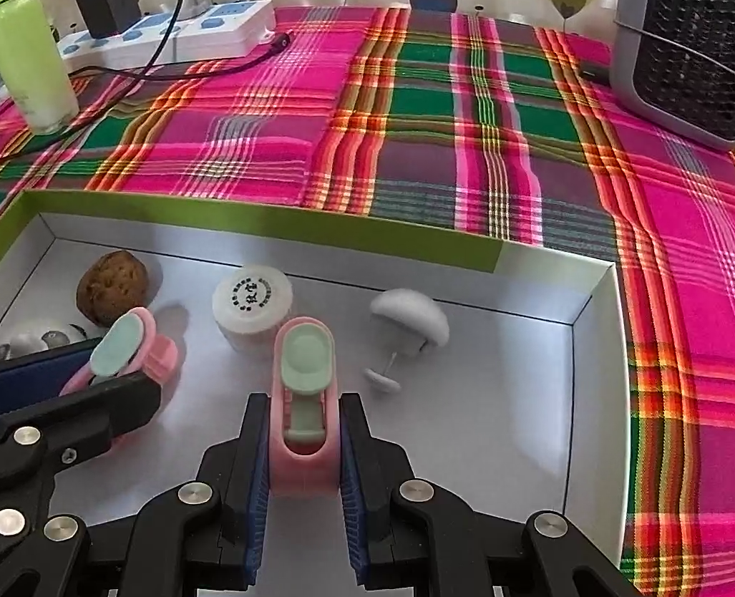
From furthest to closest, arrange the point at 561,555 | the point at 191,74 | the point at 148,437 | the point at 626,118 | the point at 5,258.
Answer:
the point at 191,74, the point at 626,118, the point at 5,258, the point at 148,437, the point at 561,555

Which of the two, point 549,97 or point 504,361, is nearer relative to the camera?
point 504,361

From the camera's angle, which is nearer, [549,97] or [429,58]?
[549,97]

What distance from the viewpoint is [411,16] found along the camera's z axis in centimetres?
32.8

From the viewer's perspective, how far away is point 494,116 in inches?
9.00

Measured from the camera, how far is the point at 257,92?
0.806 ft

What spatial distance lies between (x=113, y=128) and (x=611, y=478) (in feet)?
1.02

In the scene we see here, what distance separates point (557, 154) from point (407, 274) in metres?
0.13

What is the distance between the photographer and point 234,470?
8.3 centimetres

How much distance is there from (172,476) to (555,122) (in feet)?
0.85

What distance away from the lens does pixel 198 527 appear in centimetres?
6.9

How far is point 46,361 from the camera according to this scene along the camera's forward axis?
0.11m

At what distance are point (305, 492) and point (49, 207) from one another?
16.6cm

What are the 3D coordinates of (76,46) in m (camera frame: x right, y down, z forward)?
(-0.269, -0.248, 0.304)

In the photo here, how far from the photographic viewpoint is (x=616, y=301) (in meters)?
0.11

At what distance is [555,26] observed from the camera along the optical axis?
34.8 cm

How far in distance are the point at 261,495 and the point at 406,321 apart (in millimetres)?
64

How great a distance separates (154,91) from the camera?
10.35 inches

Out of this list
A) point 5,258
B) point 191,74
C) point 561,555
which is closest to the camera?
point 561,555

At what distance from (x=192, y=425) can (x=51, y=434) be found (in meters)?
0.05

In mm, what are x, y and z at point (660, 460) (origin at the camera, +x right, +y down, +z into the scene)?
(103, 54, 119)

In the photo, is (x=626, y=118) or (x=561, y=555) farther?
(x=626, y=118)

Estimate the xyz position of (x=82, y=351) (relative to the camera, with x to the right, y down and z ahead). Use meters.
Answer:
(-0.089, 0.017, 0.117)
